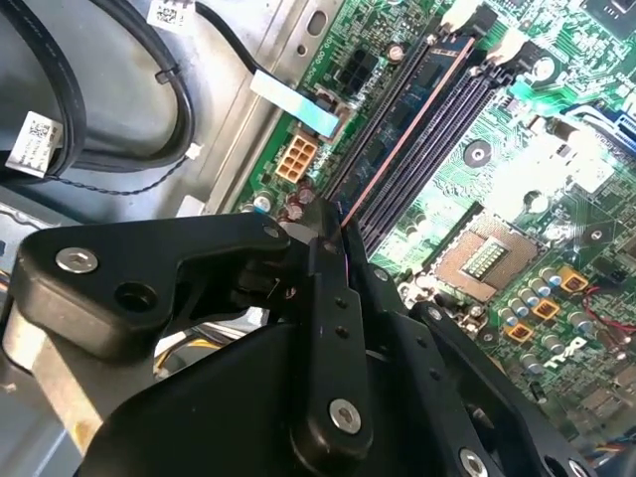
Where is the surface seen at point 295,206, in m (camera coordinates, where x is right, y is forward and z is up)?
(-0.009, 0.166, 0.013)

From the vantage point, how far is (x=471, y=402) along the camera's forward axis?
0.311ft

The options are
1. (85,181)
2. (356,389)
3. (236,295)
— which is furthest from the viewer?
(85,181)

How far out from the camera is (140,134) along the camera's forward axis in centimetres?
18.2

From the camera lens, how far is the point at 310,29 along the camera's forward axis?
156mm

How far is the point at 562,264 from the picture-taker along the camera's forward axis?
0.193m

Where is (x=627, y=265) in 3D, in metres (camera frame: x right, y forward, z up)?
(0.154, 0.193, -0.014)

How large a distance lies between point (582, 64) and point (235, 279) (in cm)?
15.5

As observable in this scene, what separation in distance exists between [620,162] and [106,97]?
0.228m

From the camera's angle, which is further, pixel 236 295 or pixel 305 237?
pixel 305 237

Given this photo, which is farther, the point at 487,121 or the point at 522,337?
the point at 522,337

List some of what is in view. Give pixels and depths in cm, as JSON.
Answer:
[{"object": "ram", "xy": [407, 130], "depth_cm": 15.7}]

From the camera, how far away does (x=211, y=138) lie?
181 millimetres

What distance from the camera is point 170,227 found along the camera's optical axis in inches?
3.55

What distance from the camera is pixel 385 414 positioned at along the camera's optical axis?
0.243 ft

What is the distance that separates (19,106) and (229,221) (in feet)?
0.466

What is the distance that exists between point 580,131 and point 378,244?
0.096 meters

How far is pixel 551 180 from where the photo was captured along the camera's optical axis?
173 mm
